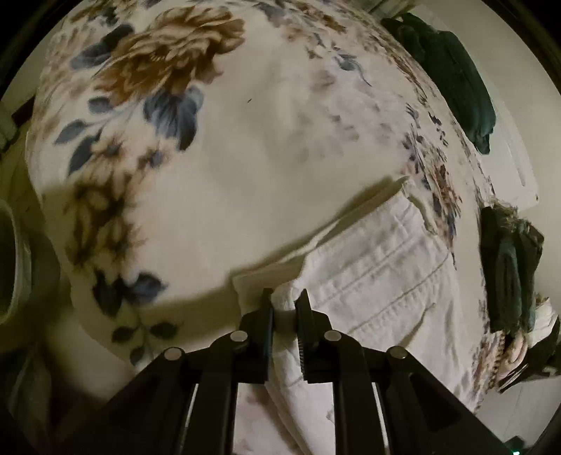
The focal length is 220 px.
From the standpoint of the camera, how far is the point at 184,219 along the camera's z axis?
0.120 metres

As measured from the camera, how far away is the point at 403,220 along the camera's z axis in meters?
0.137

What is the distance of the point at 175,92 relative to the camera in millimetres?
122

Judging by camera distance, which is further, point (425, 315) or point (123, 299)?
point (425, 315)

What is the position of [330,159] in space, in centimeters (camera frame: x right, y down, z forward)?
(3.9, -6.5, 16.8)

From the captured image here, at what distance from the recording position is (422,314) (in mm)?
138

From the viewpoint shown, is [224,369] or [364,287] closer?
[224,369]

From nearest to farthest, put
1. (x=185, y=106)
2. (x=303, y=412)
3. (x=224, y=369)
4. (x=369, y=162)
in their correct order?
(x=224, y=369)
(x=303, y=412)
(x=185, y=106)
(x=369, y=162)

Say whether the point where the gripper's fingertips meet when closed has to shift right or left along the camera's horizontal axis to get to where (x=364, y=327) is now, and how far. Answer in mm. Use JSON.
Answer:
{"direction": "right", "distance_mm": 53}

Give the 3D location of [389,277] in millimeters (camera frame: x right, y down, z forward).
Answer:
(72, 27, 132)

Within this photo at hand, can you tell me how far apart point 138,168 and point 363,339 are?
0.184 meters

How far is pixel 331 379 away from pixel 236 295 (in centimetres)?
8.0

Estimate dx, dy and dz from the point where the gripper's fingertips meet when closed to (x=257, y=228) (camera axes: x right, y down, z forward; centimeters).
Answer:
(-1.7, -4.1, 0.8)

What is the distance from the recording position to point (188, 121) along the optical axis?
12.7cm

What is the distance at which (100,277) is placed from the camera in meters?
0.093

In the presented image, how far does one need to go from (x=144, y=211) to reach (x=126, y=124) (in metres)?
0.070

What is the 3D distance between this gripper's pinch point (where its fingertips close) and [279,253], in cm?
2.8

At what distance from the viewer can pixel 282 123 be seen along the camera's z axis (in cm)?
15.3

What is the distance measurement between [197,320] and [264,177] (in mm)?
103

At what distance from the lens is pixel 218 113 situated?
135 millimetres

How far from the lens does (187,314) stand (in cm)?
11.4

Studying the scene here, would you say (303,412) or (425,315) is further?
(425,315)

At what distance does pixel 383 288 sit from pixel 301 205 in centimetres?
8.2

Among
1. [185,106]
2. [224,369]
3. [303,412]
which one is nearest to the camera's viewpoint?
[224,369]

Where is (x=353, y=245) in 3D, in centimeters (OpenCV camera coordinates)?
(4.2, 0.5, 12.6)

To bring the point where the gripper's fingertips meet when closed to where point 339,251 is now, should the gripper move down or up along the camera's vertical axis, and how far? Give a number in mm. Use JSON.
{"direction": "up", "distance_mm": 27}

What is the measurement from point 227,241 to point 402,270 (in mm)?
121
